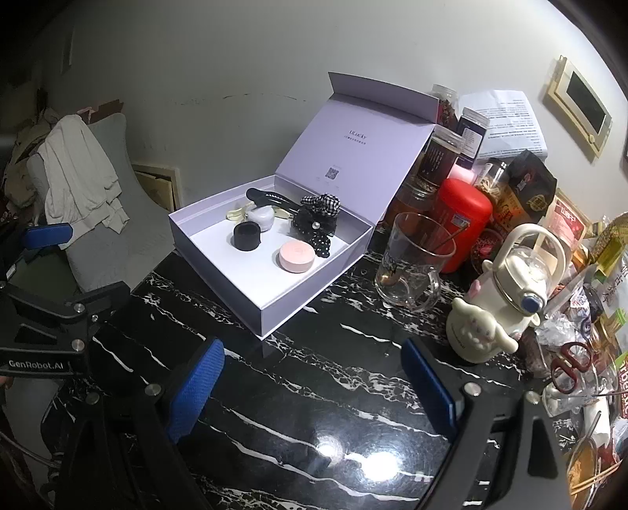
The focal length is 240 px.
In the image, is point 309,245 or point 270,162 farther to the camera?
point 270,162

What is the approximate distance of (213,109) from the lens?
0.57 metres

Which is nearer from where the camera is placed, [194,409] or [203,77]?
[194,409]

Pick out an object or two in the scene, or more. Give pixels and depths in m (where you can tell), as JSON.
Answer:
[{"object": "glass mug", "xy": [412, 263]}, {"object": "red canister", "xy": [463, 220], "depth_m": 0.318}, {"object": "figurine", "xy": [506, 290], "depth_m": 0.201}, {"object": "black round case", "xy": [247, 236], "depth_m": 0.347}, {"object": "white case", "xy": [259, 217], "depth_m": 0.373}, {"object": "open lavender box", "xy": [220, 255], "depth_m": 0.348}]

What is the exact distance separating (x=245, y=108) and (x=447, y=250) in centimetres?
62.0

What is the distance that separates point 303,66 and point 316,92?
82 mm

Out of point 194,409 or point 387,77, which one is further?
point 387,77

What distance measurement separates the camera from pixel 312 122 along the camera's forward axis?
1.377 ft

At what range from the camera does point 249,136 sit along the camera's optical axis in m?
0.60

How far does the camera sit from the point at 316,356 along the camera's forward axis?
26.3 cm

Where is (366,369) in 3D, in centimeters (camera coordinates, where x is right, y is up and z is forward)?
(6.3, -11.3, 26.0)

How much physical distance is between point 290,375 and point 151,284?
233 mm

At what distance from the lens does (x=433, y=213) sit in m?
0.37

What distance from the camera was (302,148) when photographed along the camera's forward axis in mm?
423

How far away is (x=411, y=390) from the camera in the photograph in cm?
24.3

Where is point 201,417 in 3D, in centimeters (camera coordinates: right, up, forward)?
(-11.0, -14.6, 19.1)

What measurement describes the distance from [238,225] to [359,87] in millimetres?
347

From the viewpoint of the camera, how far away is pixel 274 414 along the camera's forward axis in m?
0.21
